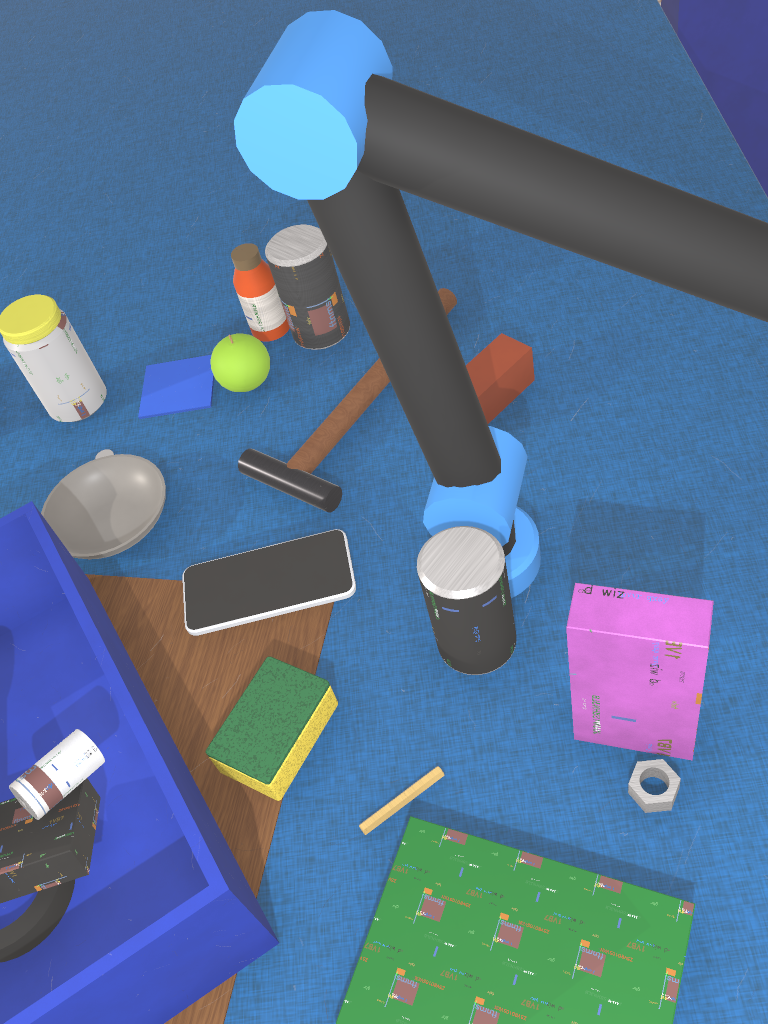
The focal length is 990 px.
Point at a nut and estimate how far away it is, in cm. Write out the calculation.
Pixel: (657, 772)
Edges: (644, 811), (663, 760)
Apparent size = √((663 − 644)² + (811 − 760)²) = 54 px
True size ≈ 3.9 cm
Distance from the camera = focal length × true size ÷ apparent size = 990 × 3.9 ÷ 54 = 71.5 cm
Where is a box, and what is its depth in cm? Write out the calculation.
Pixel: (637, 668)
Edges: (569, 662), (703, 680)
Apparent size = √((703 − 569)² + (680 − 662)²) = 135 px
True size ≈ 8.6 cm
Distance from the camera = focal length × true size ÷ apparent size = 990 × 8.6 ÷ 135 = 63.1 cm
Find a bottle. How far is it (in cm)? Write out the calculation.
Pixel: (258, 294)
Edges: (241, 245), (272, 339)
Apparent size = √((272 − 241)² + (339 − 245)²) = 99 px
True size ≈ 11.0 cm
Distance from the camera = focal length × true size ÷ apparent size = 990 × 11.0 ÷ 99 = 110.0 cm
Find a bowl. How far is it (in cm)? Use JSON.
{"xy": [106, 505], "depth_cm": 100.0}
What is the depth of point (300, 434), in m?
1.02
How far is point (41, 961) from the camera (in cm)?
72.5
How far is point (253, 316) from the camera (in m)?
1.09
